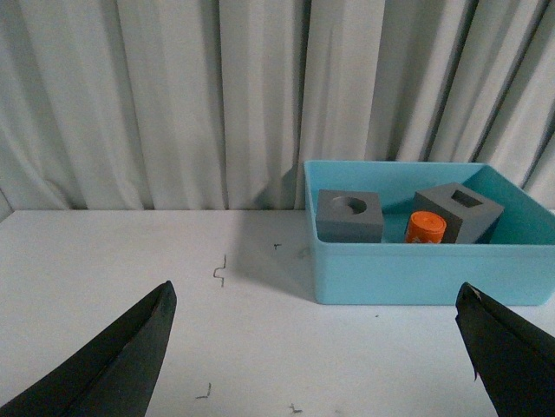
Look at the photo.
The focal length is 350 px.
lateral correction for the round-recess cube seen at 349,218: right
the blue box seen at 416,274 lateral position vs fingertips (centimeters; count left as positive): -15.6
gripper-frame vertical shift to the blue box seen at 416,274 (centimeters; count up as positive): -19.5
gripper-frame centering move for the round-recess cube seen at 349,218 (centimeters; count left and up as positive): [-8.4, -16.0]
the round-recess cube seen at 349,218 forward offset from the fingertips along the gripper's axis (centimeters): 30.7
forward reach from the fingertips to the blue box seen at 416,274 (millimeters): 238
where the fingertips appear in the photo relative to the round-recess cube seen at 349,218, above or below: below
